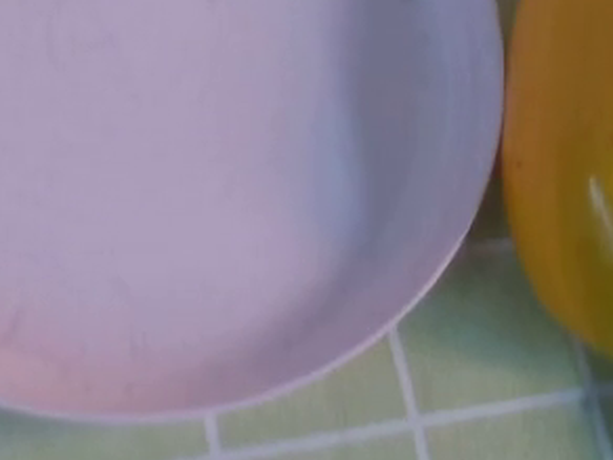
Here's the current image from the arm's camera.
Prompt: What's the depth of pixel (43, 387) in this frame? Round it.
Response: Roughly 26 centimeters from the viewpoint.

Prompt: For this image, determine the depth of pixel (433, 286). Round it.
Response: That's 31 centimeters.

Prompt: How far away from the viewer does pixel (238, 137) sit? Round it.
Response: Roughly 30 centimeters.

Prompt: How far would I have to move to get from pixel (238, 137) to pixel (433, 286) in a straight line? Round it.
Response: Best guess: 6 centimeters.

